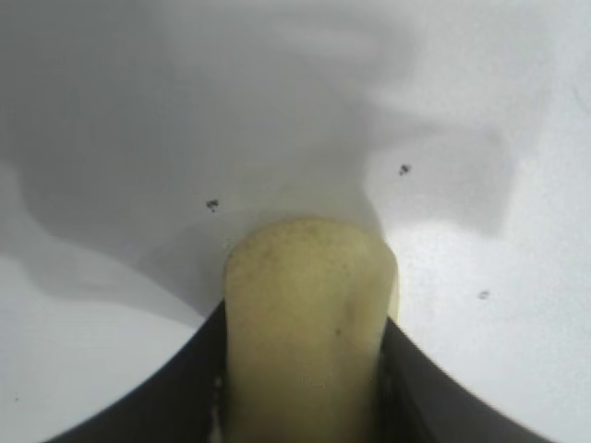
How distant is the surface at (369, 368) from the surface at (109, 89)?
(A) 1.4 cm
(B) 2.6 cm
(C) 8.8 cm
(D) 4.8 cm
(C)
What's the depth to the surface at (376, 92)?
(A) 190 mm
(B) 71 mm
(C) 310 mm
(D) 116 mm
(D)
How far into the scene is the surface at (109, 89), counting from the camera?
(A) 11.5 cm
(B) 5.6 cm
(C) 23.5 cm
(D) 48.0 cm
(A)
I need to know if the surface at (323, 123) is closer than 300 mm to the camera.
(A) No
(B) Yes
(B)
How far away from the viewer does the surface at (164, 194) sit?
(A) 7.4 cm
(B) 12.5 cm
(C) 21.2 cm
(B)
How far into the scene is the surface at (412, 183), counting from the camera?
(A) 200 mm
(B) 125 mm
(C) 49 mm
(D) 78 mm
(B)
